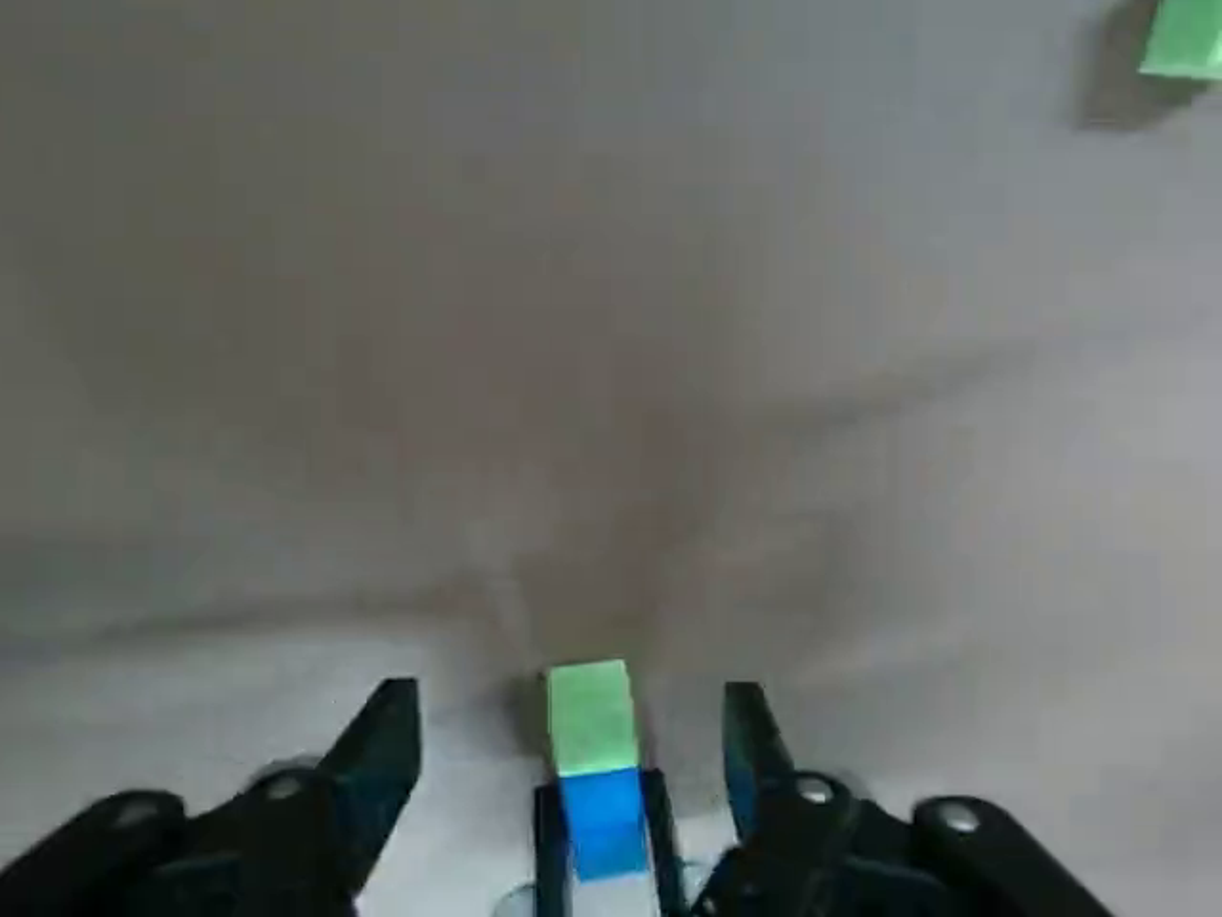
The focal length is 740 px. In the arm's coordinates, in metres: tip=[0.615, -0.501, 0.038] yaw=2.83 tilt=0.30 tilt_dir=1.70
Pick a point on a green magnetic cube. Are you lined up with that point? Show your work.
Green magnetic cube: at (589, 715)
Spot straight below the gripper: (565, 613)
Offset right in the image: about 0.004 m
Offset up in the image: about -0.020 m
Image right, in the arm's axes = (cos(yaw), sin(yaw)) = (cos(2.83), sin(2.83)) = (-0.952, 0.307)
Image up, in the arm's axes = (-sin(yaw), cos(yaw)) = (-0.307, -0.952)
Move = offset right * image right + offset up * image up = 0.004 * (-0.952, 0.307) + (-0.020) * (-0.307, -0.952) = (0.002, 0.020) m
Target = tip + move = (0.615, -0.501) + (0.002, 0.020) = (0.617, -0.481) m
Length of the move = sqrt(0.002^2 + 0.020^2) = 0.02010 m
Lined up (within 0.02 m)? 0.02010 >= 0.02, so no
